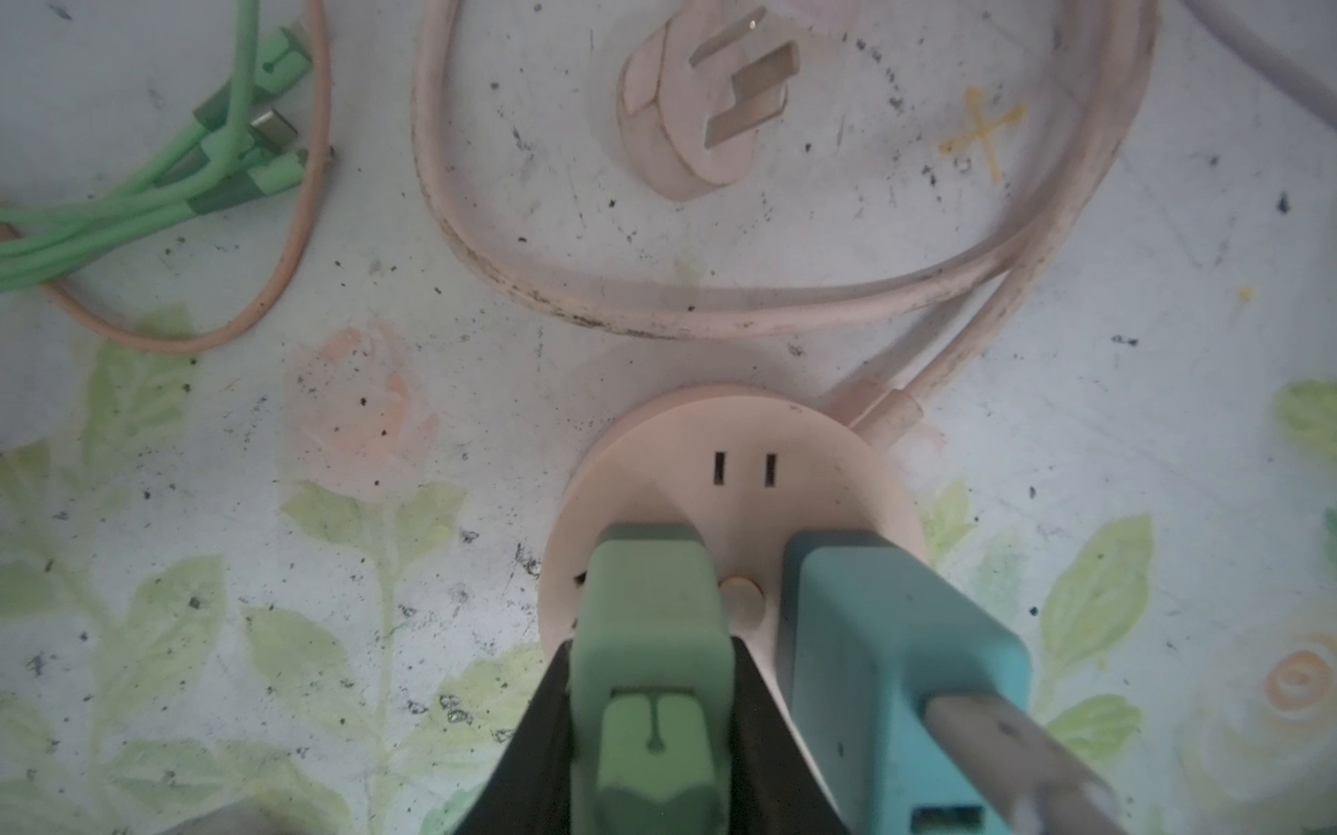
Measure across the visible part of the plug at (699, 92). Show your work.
True size: about 3.4 cm
Edges: (632, 52), (757, 127)
Size in the image = sqrt((757 - 632)^2 + (127 - 52)^2) = 146 px
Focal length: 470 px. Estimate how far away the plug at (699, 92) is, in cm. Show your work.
Distance = focal length * true size / size in the image = 470 * 3.4 / 146 = 10.9 cm
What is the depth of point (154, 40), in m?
0.127
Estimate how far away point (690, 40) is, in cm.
10.6
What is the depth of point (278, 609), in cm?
14.5
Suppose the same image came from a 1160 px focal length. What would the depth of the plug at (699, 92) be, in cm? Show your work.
Distance = focal length * true size / size in the image = 1160 * 3.4 / 146 = 27.0 cm
